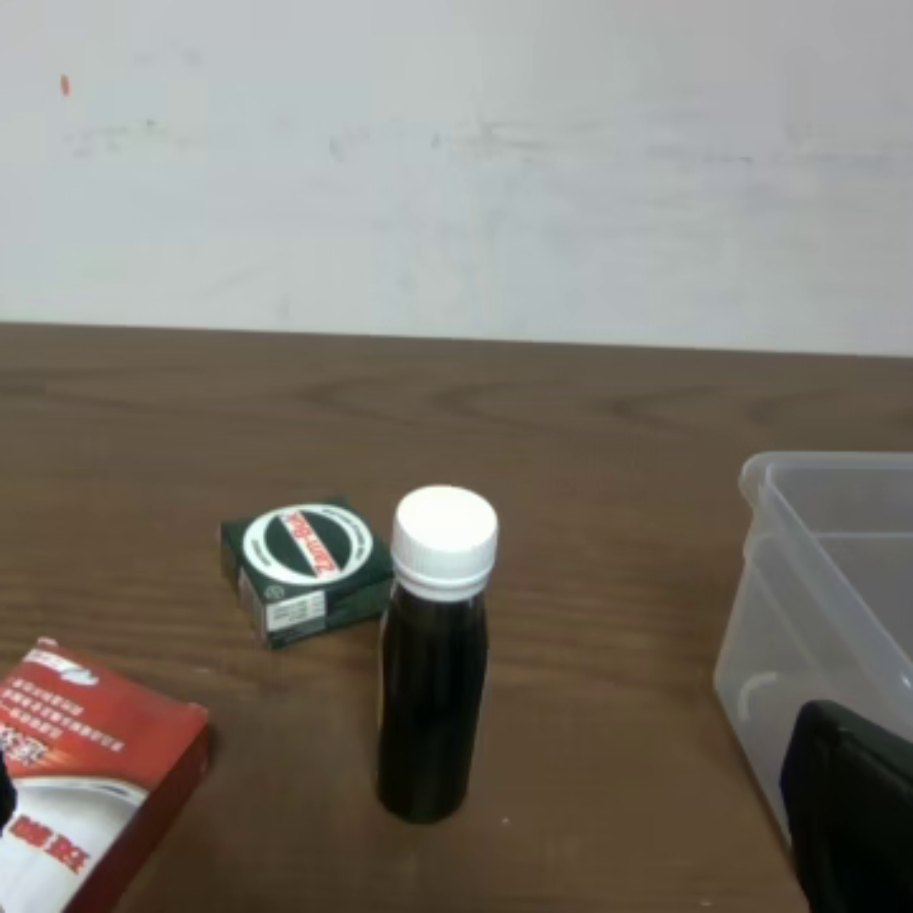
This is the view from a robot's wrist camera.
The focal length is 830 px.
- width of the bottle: 3.1 cm
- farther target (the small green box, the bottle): the small green box
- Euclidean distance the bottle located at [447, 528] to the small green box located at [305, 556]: 13.3 cm
